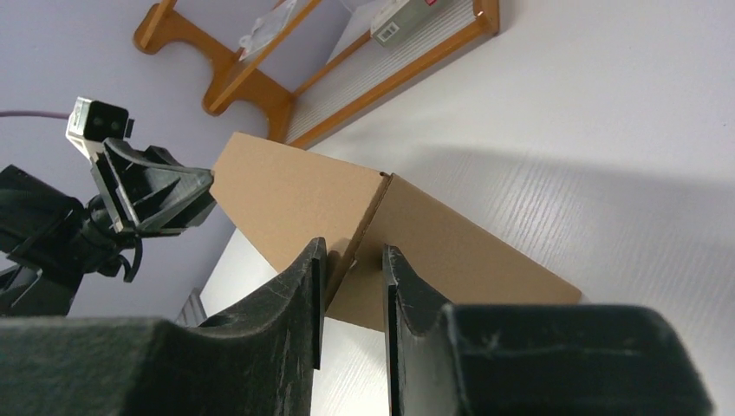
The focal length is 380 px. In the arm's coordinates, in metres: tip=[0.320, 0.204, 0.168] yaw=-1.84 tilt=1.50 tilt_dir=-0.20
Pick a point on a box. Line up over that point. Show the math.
Box: at (295, 195)
Going straight down, the gripper lands at: (360, 253)
Error right in the image ≈ -0.047 m
Error up in the image ≈ 0.050 m
Image right, in the arm's axes = (cos(yaw), sin(yaw)) = (cos(-1.84), sin(-1.84)) = (-0.266, -0.964)
Image up, in the arm's axes = (-sin(yaw), cos(yaw)) = (0.964, -0.266)
Move = error right × image right + error up × image up = -0.047 × (-0.266, -0.964) + 0.050 × (0.964, -0.266) = (0.061, 0.032) m
Goal = tip + move = (0.320, 0.204) + (0.061, 0.032) = (0.381, 0.236) m
Length of the move = √(0.061² + 0.032²) = 0.069 m
Lined up before the move (within 0.02 m)? 0.069 ≥ 0.02, so no
